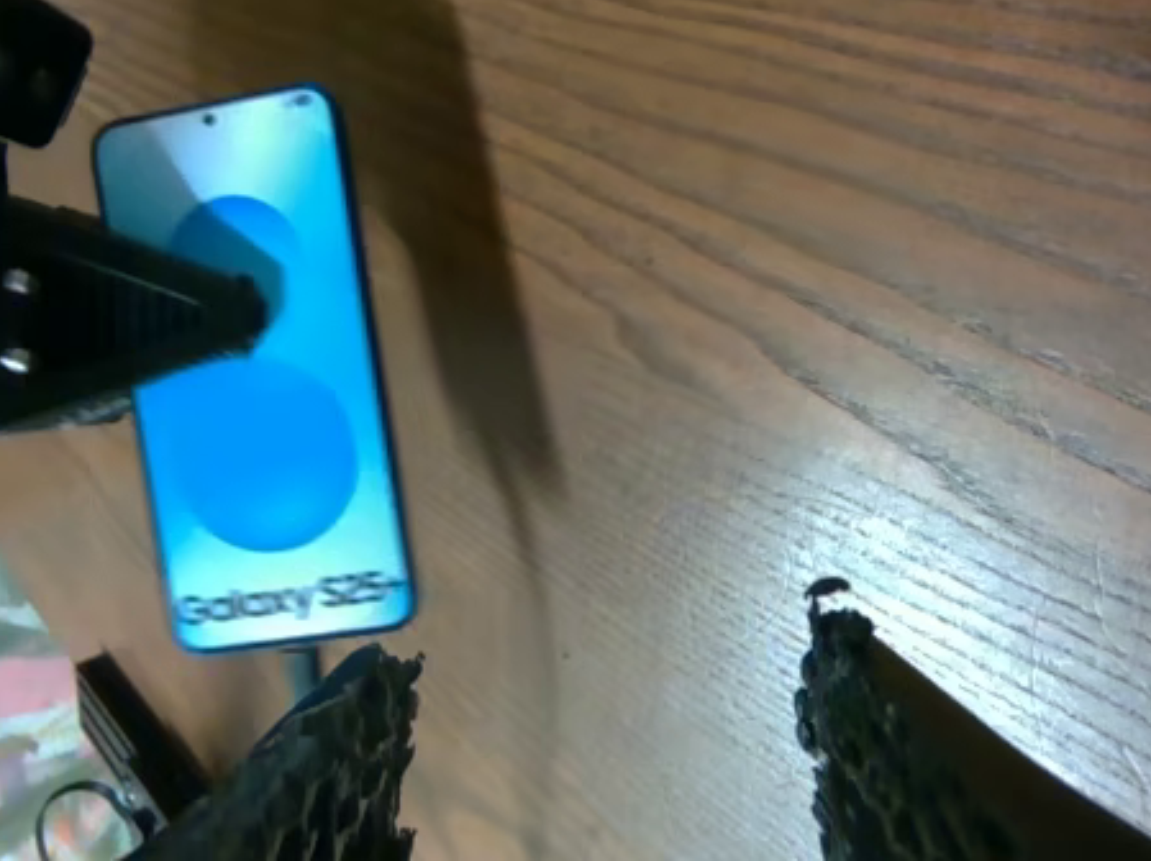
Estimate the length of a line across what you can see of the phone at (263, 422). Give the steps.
True span ≈ 15.5 cm
Edges: (210, 103), (300, 642)
Apparent span = √((300 - 210)² + (642 - 103)²) = 546 px
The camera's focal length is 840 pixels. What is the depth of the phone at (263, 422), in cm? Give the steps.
Distance from the camera = focal length · true span / apparent span = 840 · 15.5 / 546 = 23.8 cm
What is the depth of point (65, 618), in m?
0.66
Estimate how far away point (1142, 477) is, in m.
0.15
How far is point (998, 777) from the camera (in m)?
0.06
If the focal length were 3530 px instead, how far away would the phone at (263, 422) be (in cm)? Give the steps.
Distance from the camera = focal length · true span / apparent span = 3530 · 15.5 / 546 = 100.2 cm
